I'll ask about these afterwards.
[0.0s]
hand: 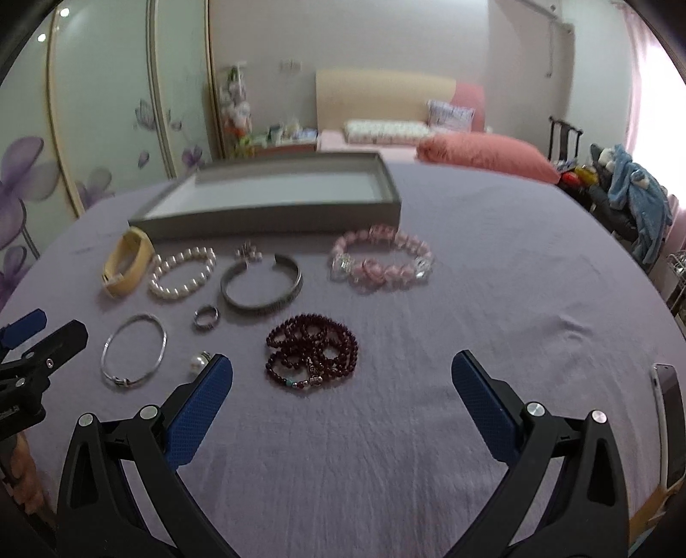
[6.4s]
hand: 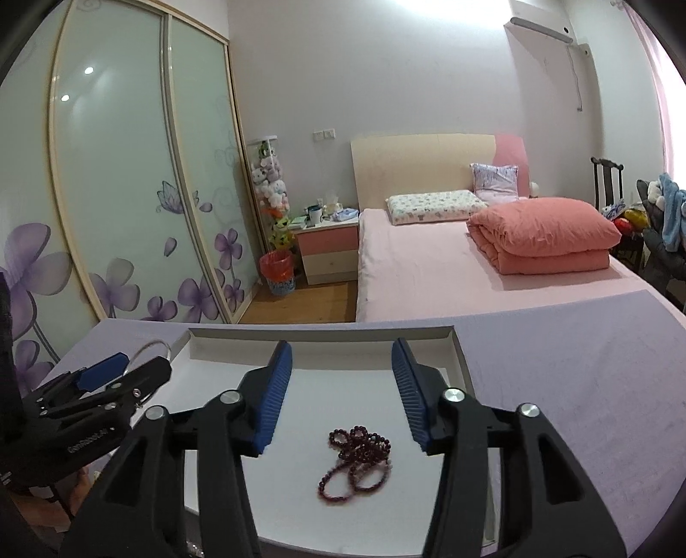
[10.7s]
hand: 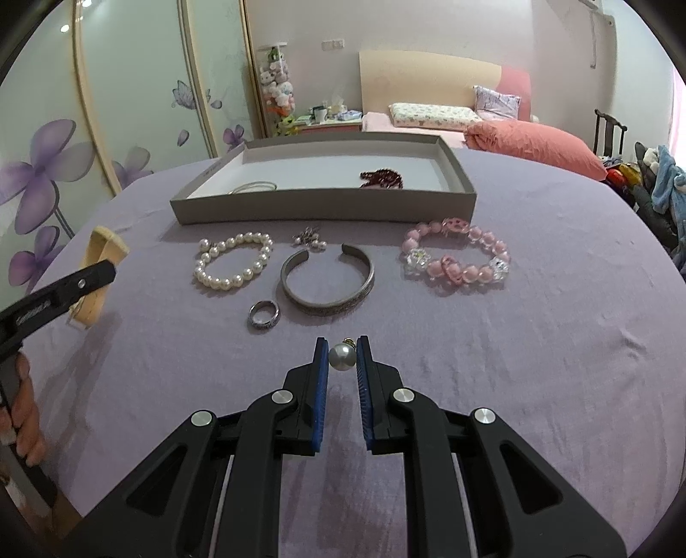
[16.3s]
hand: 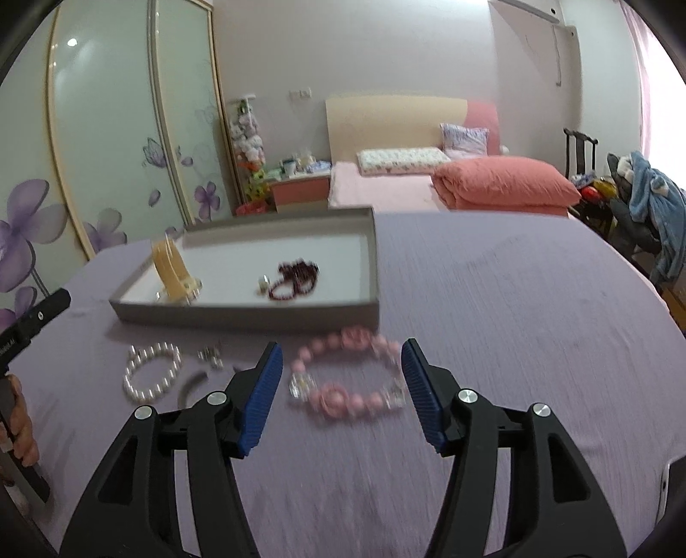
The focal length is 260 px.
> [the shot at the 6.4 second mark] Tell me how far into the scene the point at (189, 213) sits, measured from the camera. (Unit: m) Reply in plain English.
About 1.307 meters from the camera.
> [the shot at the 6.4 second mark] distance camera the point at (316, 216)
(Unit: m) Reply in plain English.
1.918 meters.
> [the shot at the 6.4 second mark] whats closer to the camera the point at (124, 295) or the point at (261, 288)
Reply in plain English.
Going with the point at (124, 295).
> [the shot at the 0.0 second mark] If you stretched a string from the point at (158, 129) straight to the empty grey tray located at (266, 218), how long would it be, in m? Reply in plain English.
Estimated: 1.563 meters.
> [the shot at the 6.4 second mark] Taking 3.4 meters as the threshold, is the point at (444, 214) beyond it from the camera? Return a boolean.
false
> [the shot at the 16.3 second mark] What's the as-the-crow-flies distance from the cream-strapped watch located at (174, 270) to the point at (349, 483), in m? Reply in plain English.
Close to 0.264 meters.
